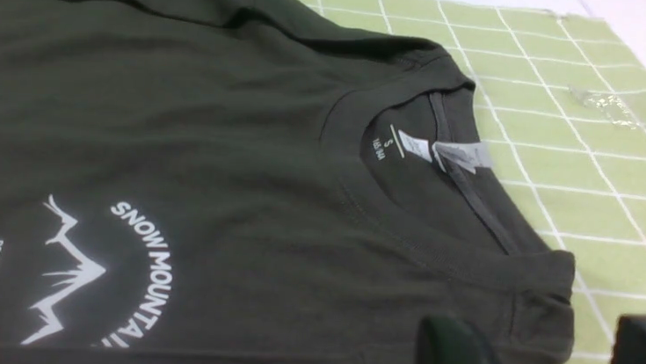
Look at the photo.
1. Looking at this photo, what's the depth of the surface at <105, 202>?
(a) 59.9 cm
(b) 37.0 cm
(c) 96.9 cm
(b)
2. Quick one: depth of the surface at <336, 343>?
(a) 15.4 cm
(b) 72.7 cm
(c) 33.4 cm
(c)
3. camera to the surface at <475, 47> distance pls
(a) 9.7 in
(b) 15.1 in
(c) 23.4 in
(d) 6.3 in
(c)
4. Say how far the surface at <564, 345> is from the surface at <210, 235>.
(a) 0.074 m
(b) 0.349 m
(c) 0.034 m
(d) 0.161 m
(d)
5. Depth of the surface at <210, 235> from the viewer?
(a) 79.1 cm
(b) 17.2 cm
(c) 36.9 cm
(c)
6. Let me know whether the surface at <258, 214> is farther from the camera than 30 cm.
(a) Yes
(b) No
(a)
